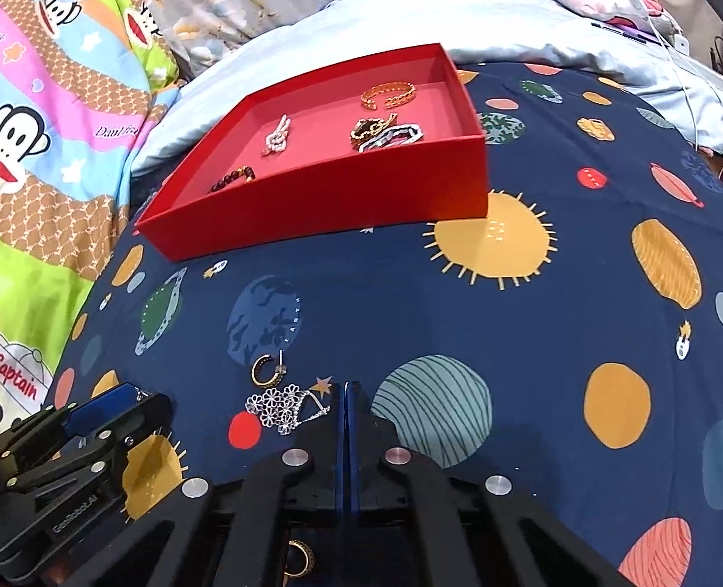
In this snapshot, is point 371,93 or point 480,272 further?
point 371,93

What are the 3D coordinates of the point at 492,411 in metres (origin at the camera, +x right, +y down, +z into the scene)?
(0.051, 0.044, 0.109)

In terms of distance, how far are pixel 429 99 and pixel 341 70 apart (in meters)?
0.108

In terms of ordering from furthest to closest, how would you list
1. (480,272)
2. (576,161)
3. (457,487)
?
(576,161) > (480,272) > (457,487)

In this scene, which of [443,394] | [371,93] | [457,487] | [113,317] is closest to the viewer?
[457,487]

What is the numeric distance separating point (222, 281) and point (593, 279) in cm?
21.4

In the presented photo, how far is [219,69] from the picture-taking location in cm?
70.9

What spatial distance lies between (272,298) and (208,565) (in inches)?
5.70

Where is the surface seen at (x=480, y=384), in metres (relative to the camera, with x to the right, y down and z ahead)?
(0.047, 0.035, 0.117)

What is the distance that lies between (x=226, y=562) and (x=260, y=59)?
32.64 inches

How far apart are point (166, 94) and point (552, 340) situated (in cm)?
95.1

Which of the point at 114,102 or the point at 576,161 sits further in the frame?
the point at 114,102

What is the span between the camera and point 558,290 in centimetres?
12.7

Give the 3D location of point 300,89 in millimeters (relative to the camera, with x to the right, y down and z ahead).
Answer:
(-68, -242, 316)

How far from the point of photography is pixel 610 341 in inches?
4.16

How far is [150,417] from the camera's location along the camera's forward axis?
0.439 feet

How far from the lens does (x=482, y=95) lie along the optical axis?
9.66 inches

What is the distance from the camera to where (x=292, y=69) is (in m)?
0.385

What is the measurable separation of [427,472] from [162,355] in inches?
7.37

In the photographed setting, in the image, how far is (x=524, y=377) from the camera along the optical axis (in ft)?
0.368

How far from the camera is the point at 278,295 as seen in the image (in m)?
0.175

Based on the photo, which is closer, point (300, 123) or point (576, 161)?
point (576, 161)

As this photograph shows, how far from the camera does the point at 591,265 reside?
0.416 ft
